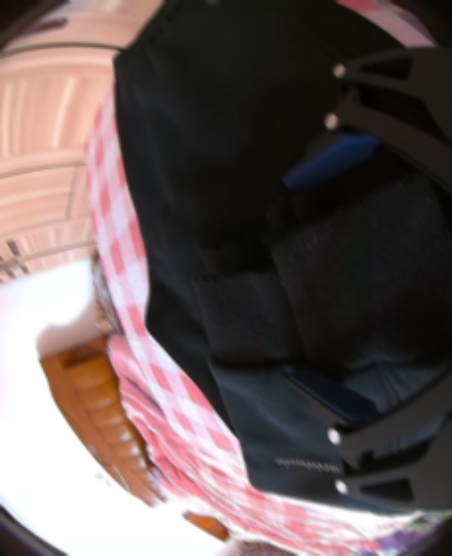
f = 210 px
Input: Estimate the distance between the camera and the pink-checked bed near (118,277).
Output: About 341 millimeters.
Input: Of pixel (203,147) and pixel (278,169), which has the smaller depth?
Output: Pixel (278,169).
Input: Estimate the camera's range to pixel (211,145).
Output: About 140 millimeters.
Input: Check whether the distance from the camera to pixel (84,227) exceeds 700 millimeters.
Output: Yes.
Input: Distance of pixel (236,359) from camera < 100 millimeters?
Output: No.
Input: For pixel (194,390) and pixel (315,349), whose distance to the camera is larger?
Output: Pixel (194,390).
